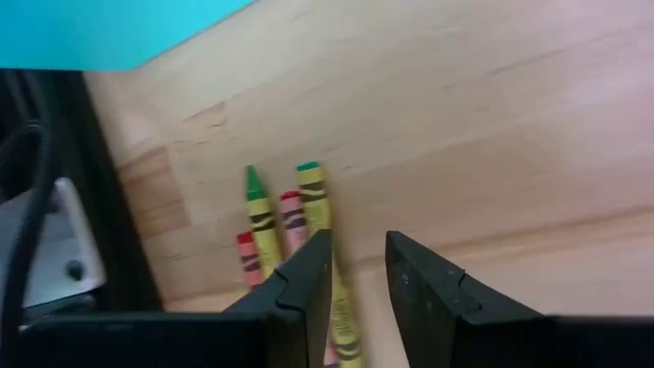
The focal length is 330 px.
Q: How far is it, along the gripper's heading, from the fingertips to the yellow-green crayon @ 310,172? No need to be exact.
A: 2 cm
Q: Left or right of the gripper: the yellow-green crayon @ 310,172?
A: Left
Q: image from the wrist: is it up or down to get on the yellow-green crayon @ 310,172
A: Up
